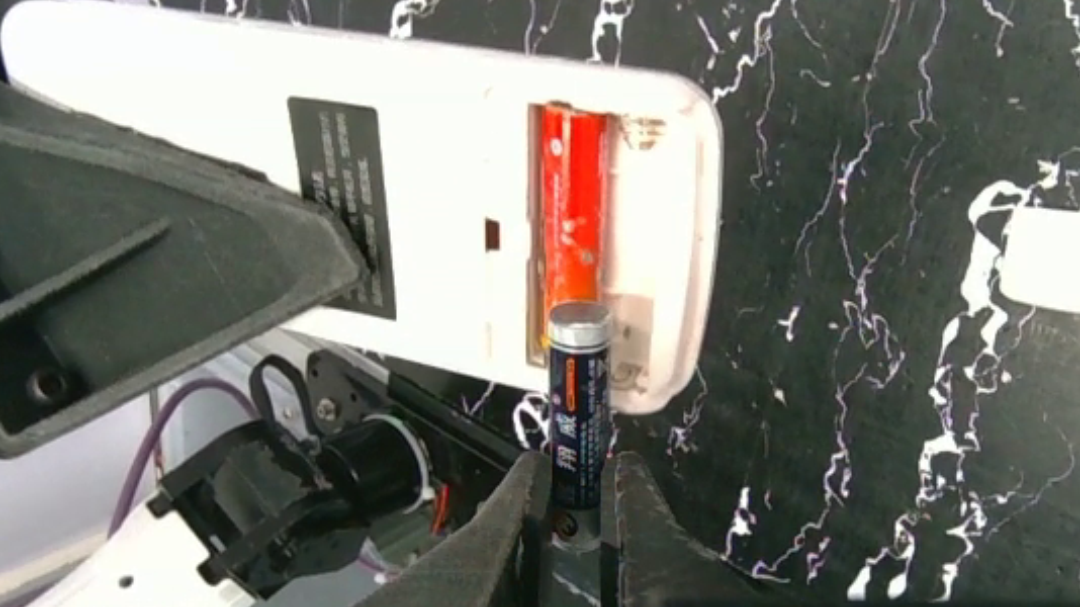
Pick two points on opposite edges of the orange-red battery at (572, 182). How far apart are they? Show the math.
Actual size ≈ 2.9 cm
Opposite edges: (568, 301), (575, 109)
Apparent size = √((575 - 568)² + (301 - 109)²) = 192 px
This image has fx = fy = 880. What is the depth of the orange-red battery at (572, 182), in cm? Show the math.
Distance from the camera = focal length × actual size / apparent size = 880 × 2.9 / 192 = 13.3 cm
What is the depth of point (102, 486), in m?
0.749
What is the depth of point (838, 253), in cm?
36.5
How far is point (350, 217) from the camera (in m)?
0.144
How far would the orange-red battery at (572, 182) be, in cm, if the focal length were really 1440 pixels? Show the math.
Distance from the camera = focal length × actual size / apparent size = 1440 × 2.9 / 192 = 21.8 cm
